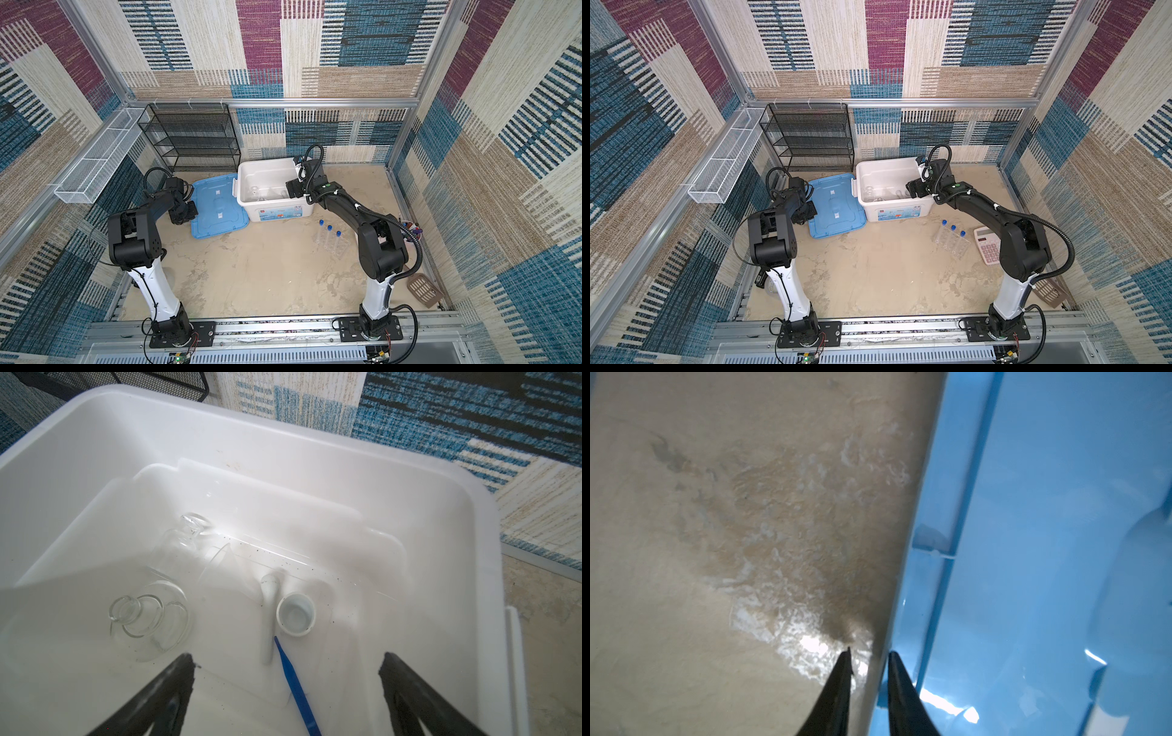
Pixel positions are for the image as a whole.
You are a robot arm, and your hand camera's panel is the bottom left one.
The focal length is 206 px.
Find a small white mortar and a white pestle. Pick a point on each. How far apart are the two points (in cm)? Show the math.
Small white mortar: at (296, 613), depth ≈ 26.0 cm
White pestle: at (268, 624), depth ≈ 25.9 cm
Offset in the image plane ≈ 3.7 cm
Depth offset = 26.0 - 25.9 = 0.1 cm
Straight-line distance = √(offset in the image plane² + depth offset²) = √(3.7² + 0.1²) = 3.7 cm
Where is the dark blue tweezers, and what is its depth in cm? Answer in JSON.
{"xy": [296, 683], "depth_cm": 23.1}
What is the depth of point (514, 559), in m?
0.289
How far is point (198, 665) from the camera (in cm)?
24.3
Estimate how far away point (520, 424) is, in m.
0.217
